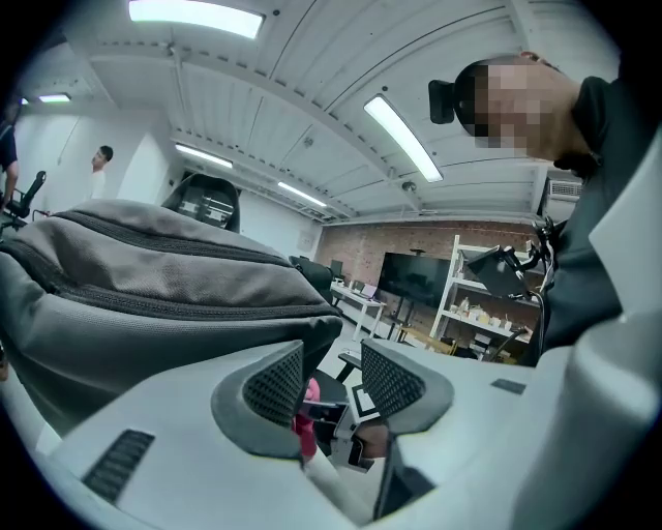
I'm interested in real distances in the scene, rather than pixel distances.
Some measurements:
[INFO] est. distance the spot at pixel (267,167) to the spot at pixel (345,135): 2.179 metres
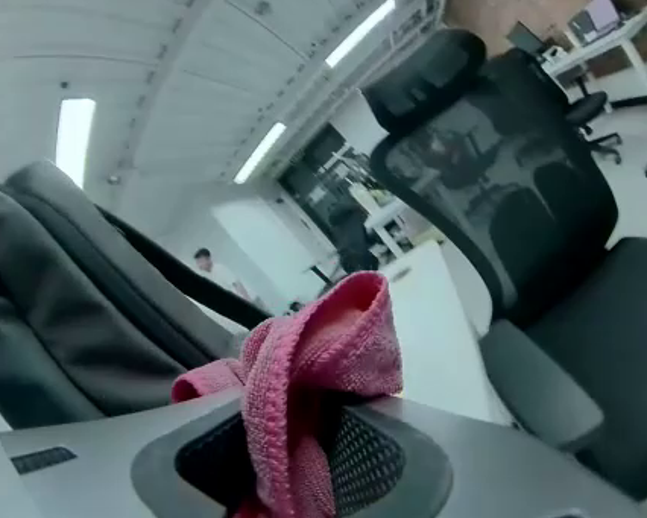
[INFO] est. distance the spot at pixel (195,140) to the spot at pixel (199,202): 1.078 metres
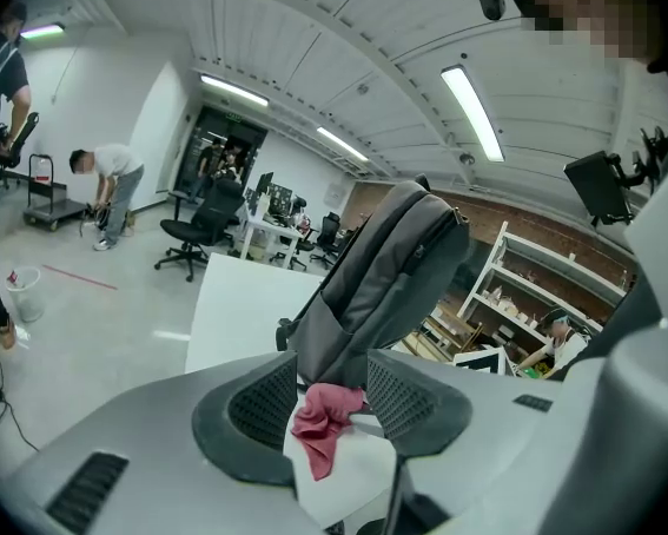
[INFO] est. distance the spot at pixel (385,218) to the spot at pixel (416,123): 3.050 metres
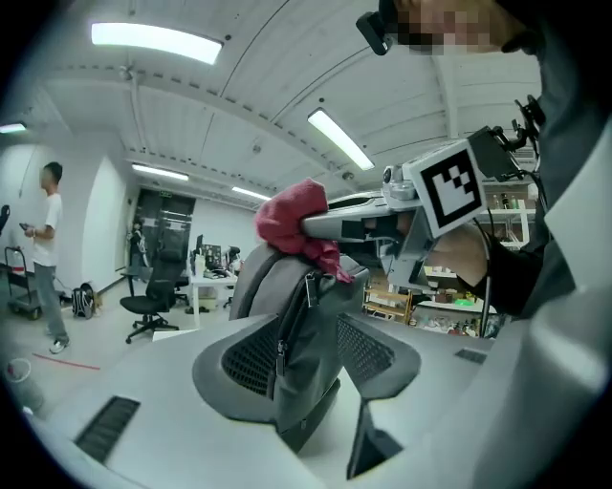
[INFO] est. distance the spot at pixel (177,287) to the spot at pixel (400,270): 3.277 metres
